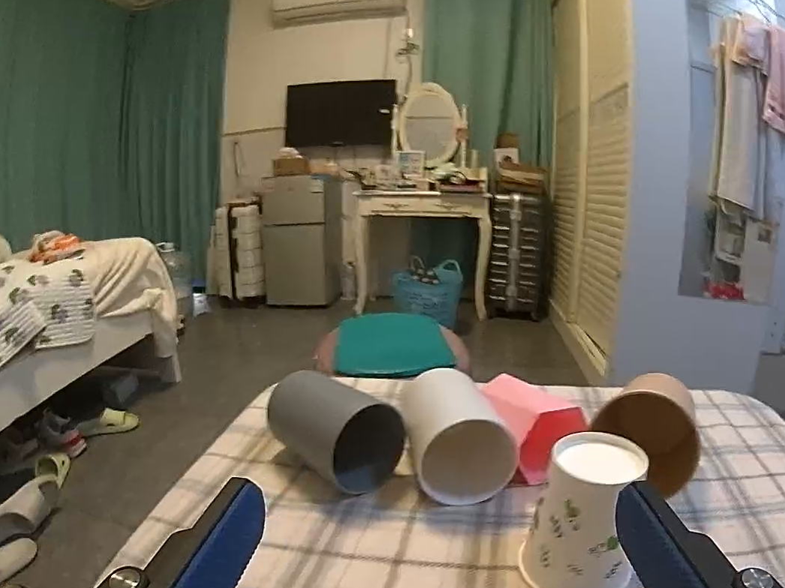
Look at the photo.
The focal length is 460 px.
Prompt: teleop here, will the grey cup at (357, 443) fit between the pads at 4 cm open? (Y/N)
Response: N

Prompt: What is the distance between the camera and the white cup at (574, 562)?
Response: 22.0 cm

Prompt: I'd like the real length of the grey cup at (357, 443), please.
Response: 11.2 cm

Prompt: What's the depth of the brown cup at (657, 430) in this frame?
Response: 36.3 cm

Prompt: I want to know how far the grey cup at (357, 443) is from the camera.
Response: 36.6 cm

